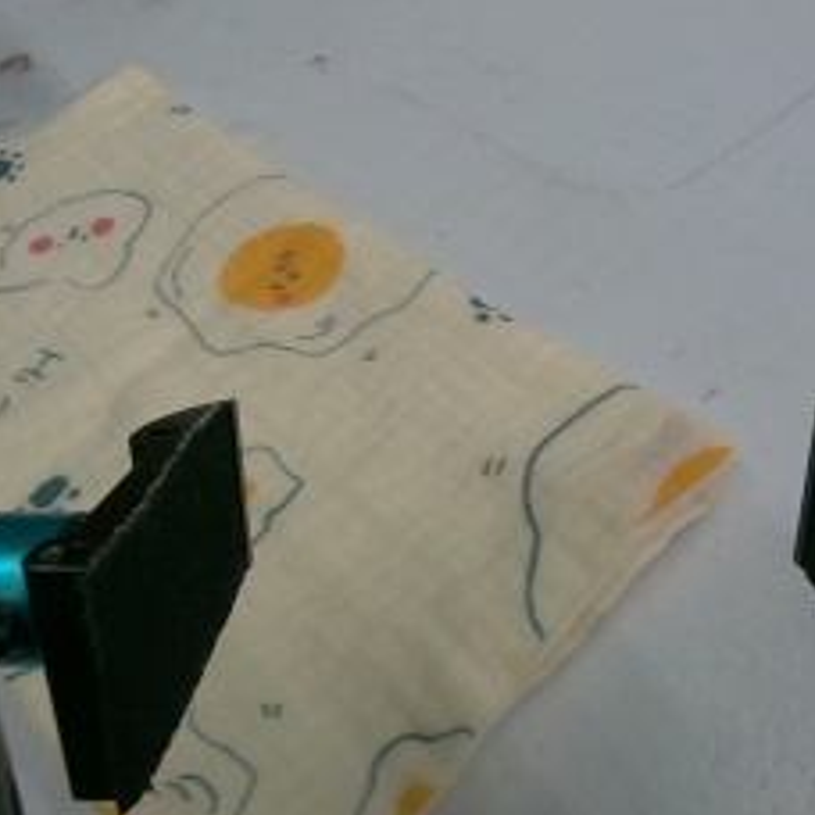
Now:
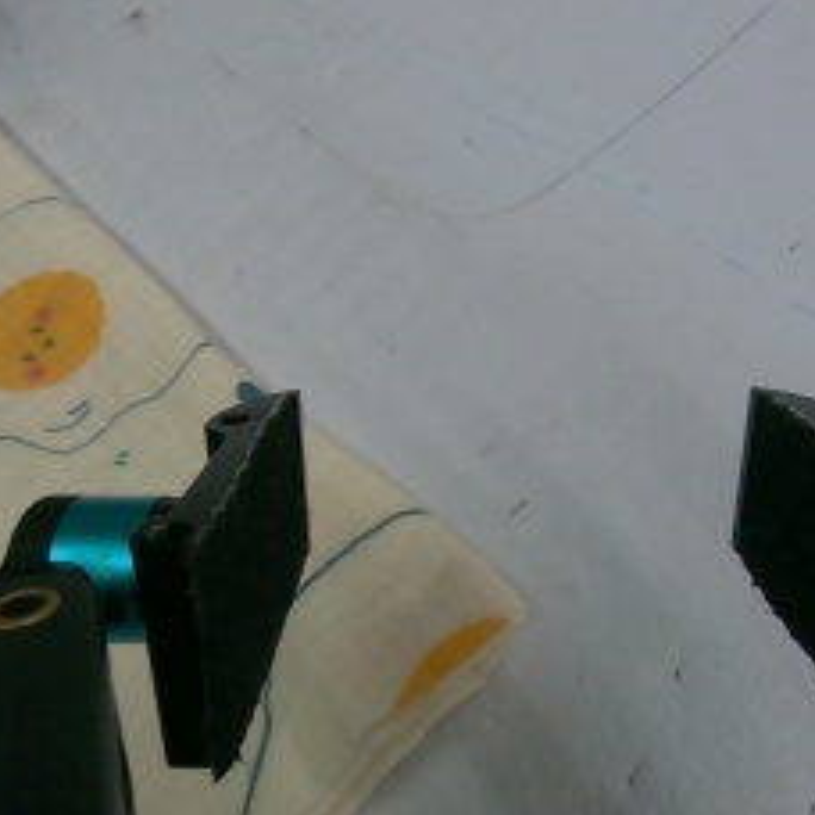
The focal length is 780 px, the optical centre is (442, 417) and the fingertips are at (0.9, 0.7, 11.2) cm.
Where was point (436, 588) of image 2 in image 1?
[665, 432]
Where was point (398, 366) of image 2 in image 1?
[592, 297]
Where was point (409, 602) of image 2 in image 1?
[644, 442]
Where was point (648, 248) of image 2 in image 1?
[790, 214]
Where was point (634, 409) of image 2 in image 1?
[798, 324]
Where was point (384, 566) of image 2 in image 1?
[616, 421]
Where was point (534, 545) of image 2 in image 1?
[728, 418]
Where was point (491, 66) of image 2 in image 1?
[634, 91]
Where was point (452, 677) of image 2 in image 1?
[691, 492]
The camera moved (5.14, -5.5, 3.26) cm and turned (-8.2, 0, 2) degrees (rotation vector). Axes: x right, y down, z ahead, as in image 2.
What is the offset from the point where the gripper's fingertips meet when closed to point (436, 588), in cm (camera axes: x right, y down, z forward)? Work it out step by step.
In image 1: (665, 432)
Lens distortion: small
Corrected for the turn = (665, 432) rotated by (8.2, 0, -2) degrees = (665, 312)
Disparity in y = 312 - 588 = -276 px
Pixels from centre = 312 - 417 = -105 px
Depth = (focal length * move down - pixels from centre * move ahead) / disparity = (780 * (-5.5) - (-105) * 3.26) / (-276) = (-4290 - (-342.3)) / (-276) = -3947.7 / (-276) = 14.3 cm
Right of the camera = (x - centre x) * depth / focal length = (436 - 442) * 14.3 / 780 = -0.1 cm
Down from the camera = (y - centre y) * depth / focal length = (588 - 417) * 14.3 / 780 = 3.1 cm
Offset = (right, down, depth) - fingertips = (-0.1, 3.1, 14.3) - (0.9, 0.7, 11.2) = (-1.0, 2.4, 3.1) cm
Is that point where the fingertips would close? no
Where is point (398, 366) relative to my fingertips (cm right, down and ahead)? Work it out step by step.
In image 1: (592, 297)
Lens distortion: small
Corrected for the turn = (592, 297) rotated by (8.2, 0, -2) degrees = (591, 174)
Disparity in x = 591 - 398 = 193 px
Pixels from centre = 591 - 442 = 149 px
Depth = (focal length * move right - pixels from centre * move ahead) / disparity = (780 * 5.14 - 149 * 3.26) / 193 = (4009.2 - 485.74) / 193 = 3523.46 / 193 = 18.3 cm
Right of the camera = (x - centre x) * depth / focal length = (398 - 442) * 18.3 / 780 = -1.0 cm
Down from the camera = (y - centre y) * depth / focal length = (366 - 417) * 18.3 / 780 = -1.2 cm
Offset = (right, down, depth) - fingertips = (-1.0, -1.2, 18.3) - (0.9, 0.7, 11.2) = (-1.9, -1.9, 7.1) cm
Is that point where the fingertips would close? no
